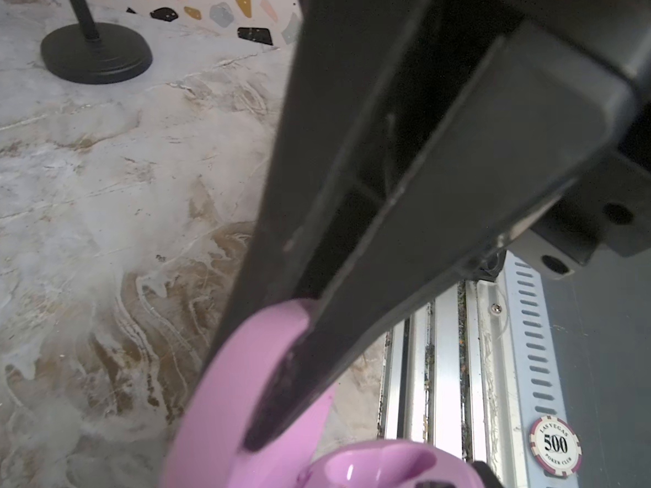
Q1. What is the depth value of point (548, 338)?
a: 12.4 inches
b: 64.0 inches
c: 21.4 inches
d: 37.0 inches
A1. a

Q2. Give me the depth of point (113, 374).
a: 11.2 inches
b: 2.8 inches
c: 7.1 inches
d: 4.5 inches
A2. a

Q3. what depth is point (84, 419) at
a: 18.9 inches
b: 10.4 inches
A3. b

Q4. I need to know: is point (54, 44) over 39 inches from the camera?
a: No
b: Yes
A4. a

